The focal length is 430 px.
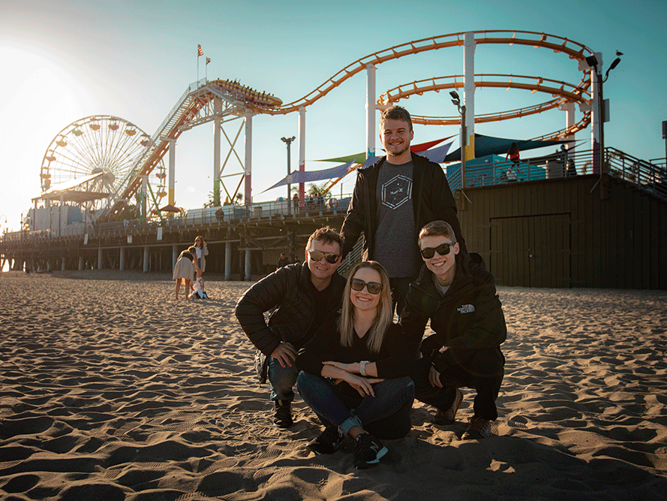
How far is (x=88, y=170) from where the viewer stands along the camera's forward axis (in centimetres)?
4971

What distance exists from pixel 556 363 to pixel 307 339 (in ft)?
9.79

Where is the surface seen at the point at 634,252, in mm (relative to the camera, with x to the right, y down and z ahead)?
(9425, 74, 13543)

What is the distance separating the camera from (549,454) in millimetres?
2361

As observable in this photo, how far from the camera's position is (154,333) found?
6.14m

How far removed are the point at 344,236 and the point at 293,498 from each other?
5.36ft

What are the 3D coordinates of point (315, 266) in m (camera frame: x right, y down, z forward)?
(-0.12, 0.10, 2.79)

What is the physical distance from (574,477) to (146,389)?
3.05m

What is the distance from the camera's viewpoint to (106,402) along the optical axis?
3126 millimetres

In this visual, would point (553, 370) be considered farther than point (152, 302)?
No

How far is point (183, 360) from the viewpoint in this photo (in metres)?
4.54

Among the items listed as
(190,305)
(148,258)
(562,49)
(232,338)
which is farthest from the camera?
(148,258)

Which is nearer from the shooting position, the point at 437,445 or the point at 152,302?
the point at 437,445

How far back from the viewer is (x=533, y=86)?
2159 centimetres

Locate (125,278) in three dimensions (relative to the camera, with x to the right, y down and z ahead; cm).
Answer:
(-1345, 180, 2728)

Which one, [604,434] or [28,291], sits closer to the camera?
[604,434]

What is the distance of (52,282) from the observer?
2072 centimetres

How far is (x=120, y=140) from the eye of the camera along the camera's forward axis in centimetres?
4897

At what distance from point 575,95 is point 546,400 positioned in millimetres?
22838

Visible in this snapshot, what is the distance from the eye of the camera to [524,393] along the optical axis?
137 inches

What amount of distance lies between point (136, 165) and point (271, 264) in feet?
63.2

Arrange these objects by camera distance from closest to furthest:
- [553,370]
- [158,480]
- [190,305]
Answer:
[158,480]
[553,370]
[190,305]

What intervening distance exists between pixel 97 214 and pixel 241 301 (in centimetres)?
4670
